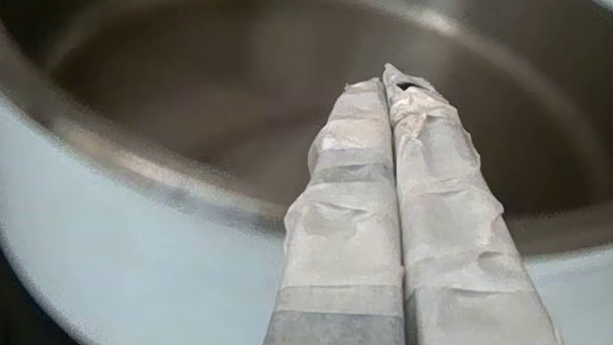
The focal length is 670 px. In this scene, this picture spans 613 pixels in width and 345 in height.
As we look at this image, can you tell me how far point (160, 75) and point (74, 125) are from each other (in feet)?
0.643

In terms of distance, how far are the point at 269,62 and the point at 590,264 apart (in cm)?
25.4

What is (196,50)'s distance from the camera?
1.303 feet

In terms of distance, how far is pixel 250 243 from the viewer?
0.616ft

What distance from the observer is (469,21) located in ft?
1.329

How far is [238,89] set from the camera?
0.388 meters

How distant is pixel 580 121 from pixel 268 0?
207 mm

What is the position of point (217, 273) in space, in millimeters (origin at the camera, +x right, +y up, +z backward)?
(-26, -29, -198)

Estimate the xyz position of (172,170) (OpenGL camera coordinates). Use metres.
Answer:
(-0.036, 0.001, -0.182)

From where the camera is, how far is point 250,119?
0.376 m

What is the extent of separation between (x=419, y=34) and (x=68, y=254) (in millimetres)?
269

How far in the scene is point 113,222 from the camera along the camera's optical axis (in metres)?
0.202

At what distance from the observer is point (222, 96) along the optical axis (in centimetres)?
38.3

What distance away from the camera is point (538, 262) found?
18.4 cm

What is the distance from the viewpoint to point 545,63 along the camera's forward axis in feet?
1.233

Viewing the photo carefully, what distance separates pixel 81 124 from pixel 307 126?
0.651 feet

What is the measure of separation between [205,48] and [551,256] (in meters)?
0.269

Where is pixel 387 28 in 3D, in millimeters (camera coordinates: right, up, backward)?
(52, 92, -419)
